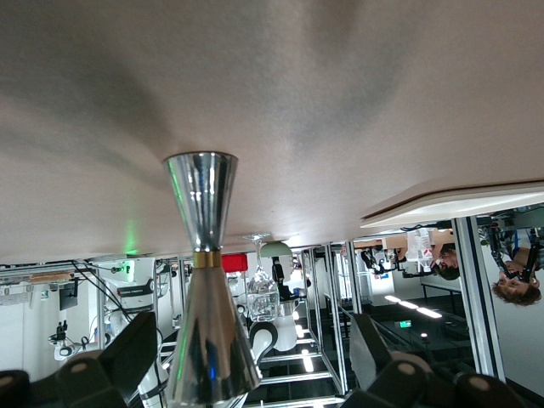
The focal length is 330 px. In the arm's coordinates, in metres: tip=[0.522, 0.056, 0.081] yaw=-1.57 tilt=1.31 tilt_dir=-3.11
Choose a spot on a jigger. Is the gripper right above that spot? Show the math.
Jigger: pixel (208, 323)
Spot straight below the gripper: (254, 332)
Gap right in the image ≈ -0.019 m
Gap up in the image ≈ 0.012 m
Image right, in the arm's axes = (cos(yaw), sin(yaw)) = (cos(-1.57), sin(-1.57)) = (0.001, -1.000)
Image up, in the arm's axes = (-sin(yaw), cos(yaw)) = (1.000, 0.001)
Move = gap right × image right + gap up × image up = -0.019 × (0.001, -1.000) + 0.012 × (1.000, 0.001) = (0.012, 0.019) m
Goal = tip + move = (0.522, 0.056) + (0.012, 0.019) = (0.534, 0.075) m
Distance to move = √(0.012² + 0.019²) = 0.022 m
Lined up (within 0.02 m)? 0.022 ≥ 0.02, so no
